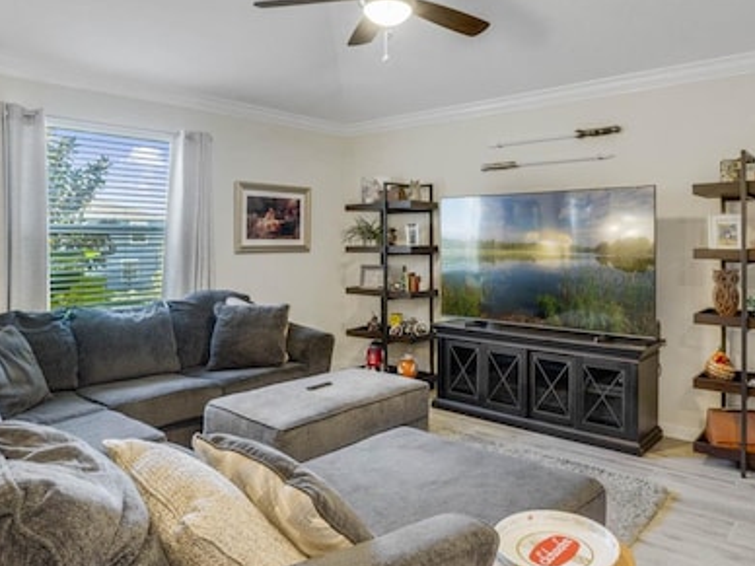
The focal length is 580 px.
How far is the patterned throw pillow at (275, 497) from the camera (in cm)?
128.4
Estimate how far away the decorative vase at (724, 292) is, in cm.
348.4
